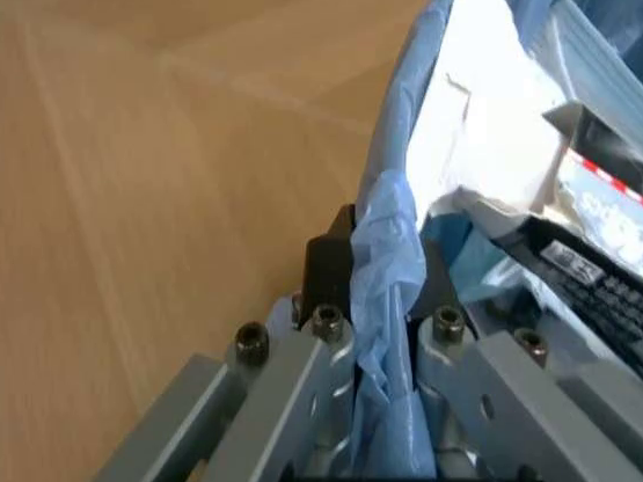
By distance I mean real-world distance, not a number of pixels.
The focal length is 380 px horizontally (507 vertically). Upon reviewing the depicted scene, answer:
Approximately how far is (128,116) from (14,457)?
29.8 centimetres

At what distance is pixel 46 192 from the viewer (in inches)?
17.12

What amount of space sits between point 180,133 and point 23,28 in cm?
25.5

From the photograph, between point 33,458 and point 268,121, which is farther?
point 268,121

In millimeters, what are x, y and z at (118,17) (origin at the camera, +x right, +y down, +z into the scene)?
(-292, -242, 544)

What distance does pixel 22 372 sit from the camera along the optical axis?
0.367 metres

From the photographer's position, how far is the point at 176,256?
0.425 m

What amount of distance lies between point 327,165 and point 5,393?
37.5 centimetres

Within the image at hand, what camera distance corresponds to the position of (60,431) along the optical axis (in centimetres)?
35.4

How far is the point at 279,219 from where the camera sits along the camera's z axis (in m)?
0.455

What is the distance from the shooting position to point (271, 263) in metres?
0.434

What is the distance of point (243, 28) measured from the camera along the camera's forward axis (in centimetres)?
56.4

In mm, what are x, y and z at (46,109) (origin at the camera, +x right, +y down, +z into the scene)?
(-342, -123, 475)

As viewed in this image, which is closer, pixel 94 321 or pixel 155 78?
pixel 94 321

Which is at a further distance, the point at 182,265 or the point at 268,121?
the point at 268,121

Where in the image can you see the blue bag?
(387,298)

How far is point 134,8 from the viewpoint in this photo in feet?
1.819

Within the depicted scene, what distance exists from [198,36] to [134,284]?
0.966ft
